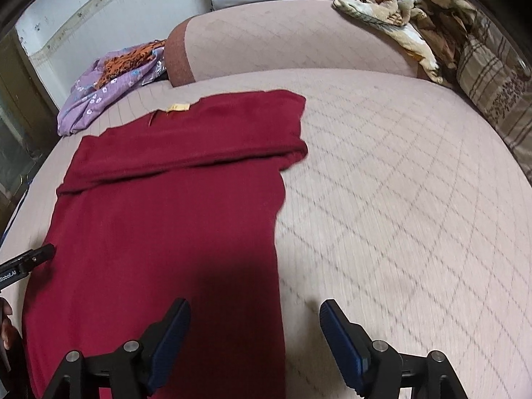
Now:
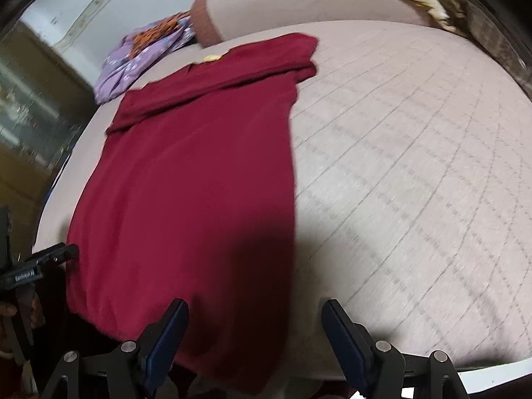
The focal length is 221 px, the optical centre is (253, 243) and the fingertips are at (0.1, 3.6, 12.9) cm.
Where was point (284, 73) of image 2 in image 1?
[269, 158]
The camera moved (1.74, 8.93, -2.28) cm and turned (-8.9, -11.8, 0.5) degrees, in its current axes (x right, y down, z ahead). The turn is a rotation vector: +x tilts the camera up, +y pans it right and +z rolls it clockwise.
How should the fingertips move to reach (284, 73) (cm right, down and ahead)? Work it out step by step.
Match in image 1: (269, 158)
Lens distortion: too large to triangulate
Estimated depth ≈ 21.5 cm
Right of the camera ≈ 3.9 cm
Down from the camera ≈ -21.3 cm
Offset = (right, down, depth) − fingertips = (3.9, -21.3, 21.5) − (0.1, 3.6, 12.9) = (3.8, -24.9, 8.6) cm
Is that point where the fingertips would close? no
